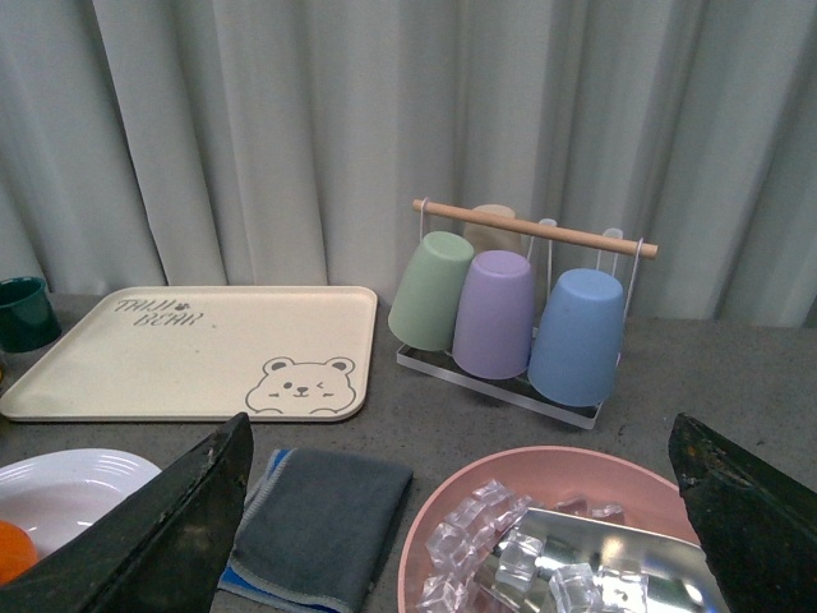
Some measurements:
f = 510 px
<question>Which direction, left or right, aligns the end effector with the orange?</question>
<answer>Left</answer>
<question>Which way must you shift to be aligned with the dish rack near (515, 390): left or right?</question>
<answer>Right</answer>
<question>What's the approach distance from the fingertips to the orange?</question>
<answer>Around 14.6 centimeters</answer>
<question>by how far is the orange above or below the gripper axis in the wrist cam image</question>
<answer>Down: 24.4 centimeters</answer>
<question>How far forward is the dish rack, measured from the fingertips along where the gripper points?</question>
<answer>Around 34.0 centimeters</answer>
